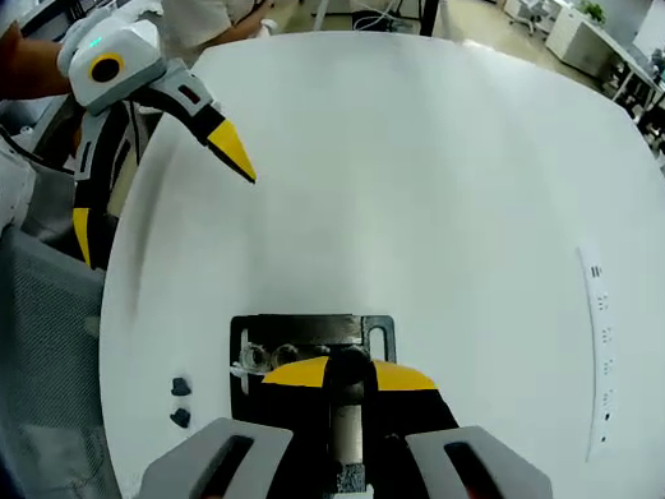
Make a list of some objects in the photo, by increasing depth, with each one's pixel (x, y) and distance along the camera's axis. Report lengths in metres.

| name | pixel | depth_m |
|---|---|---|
| small black plastic part | [181, 417] | 0.166 |
| black metal plate | [313, 336] | 0.171 |

